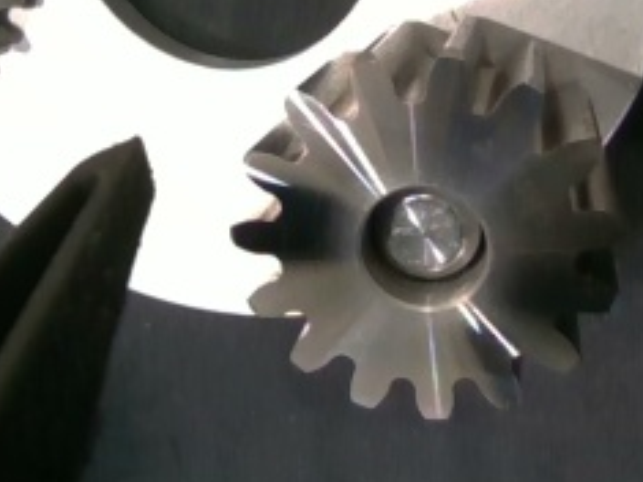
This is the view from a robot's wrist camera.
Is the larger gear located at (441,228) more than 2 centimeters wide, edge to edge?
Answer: Yes.
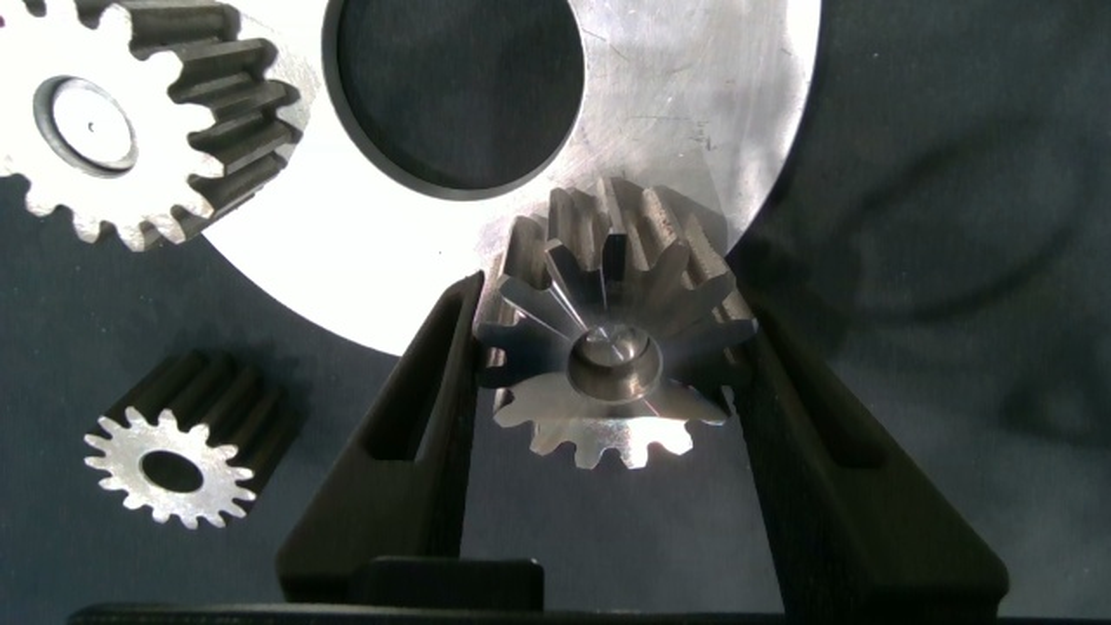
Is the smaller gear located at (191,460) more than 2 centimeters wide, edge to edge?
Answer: Yes.
